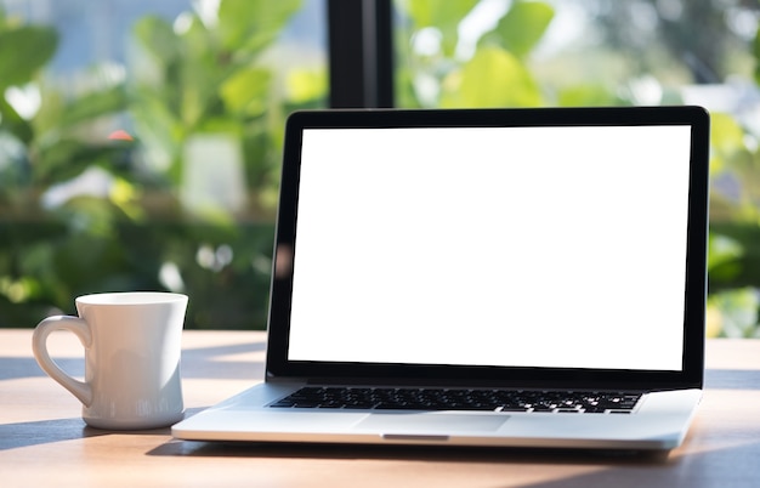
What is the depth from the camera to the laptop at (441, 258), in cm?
126.5
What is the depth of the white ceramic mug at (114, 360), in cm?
119.7
